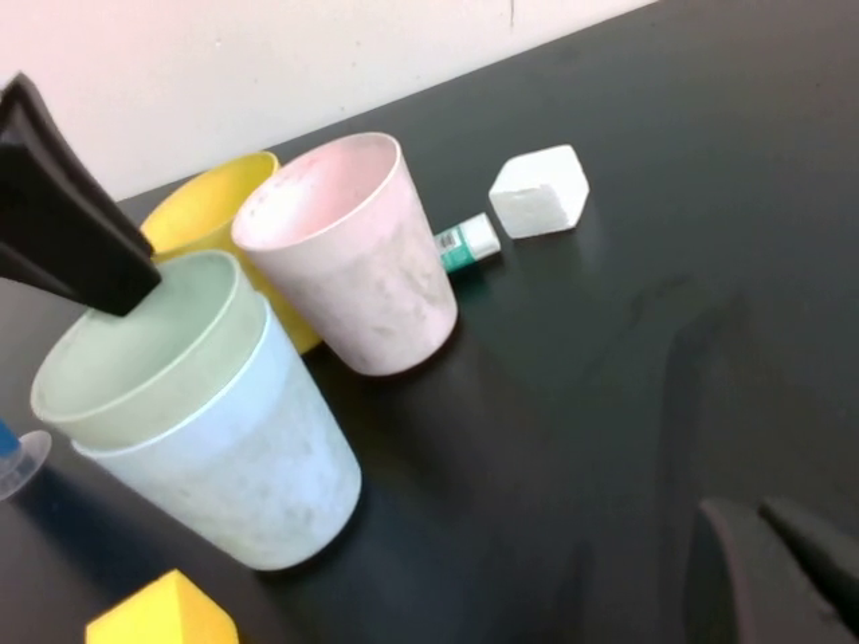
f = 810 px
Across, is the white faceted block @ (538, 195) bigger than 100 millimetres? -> nope
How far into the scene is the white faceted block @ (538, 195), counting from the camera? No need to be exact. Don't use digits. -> four hundred four millimetres
